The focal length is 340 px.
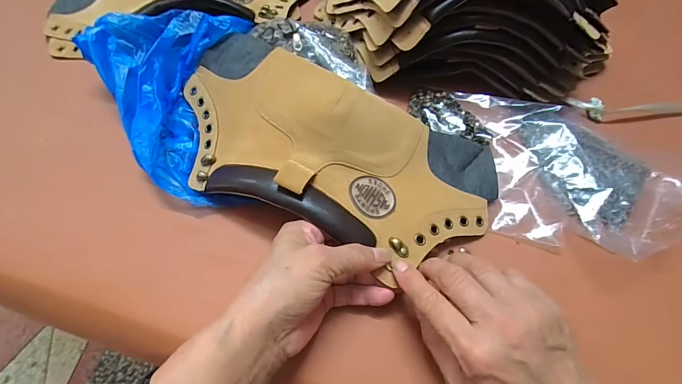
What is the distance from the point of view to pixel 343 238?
0.843 ft

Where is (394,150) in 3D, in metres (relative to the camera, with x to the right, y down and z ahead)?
(0.046, -0.036, 0.293)

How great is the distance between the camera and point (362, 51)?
1.199 feet

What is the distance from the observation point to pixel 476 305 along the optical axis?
0.206 m

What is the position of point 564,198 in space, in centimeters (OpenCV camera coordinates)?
(19.5, 0.6, 29.9)

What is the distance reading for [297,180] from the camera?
25.0 cm

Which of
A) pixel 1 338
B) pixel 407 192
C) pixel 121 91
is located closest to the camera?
pixel 407 192

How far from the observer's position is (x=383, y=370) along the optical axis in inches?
10.08

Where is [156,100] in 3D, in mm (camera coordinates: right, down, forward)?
(-174, -86, 324)

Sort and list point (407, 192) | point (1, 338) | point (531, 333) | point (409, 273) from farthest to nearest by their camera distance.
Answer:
point (1, 338)
point (407, 192)
point (409, 273)
point (531, 333)

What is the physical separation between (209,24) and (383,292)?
28.8 cm

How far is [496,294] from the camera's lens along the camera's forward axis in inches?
8.31

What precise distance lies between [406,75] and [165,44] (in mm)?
243

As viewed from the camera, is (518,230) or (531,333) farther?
(518,230)

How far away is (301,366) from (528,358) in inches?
6.00

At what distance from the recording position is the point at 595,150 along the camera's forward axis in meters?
0.323

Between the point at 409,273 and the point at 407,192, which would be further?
the point at 407,192

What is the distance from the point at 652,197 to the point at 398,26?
0.268 meters

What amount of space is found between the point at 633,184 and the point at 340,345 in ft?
0.963

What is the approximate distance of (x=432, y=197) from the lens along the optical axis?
0.291 metres

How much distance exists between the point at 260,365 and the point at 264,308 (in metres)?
0.035

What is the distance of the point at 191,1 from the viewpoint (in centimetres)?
34.6

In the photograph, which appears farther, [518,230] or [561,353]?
[518,230]
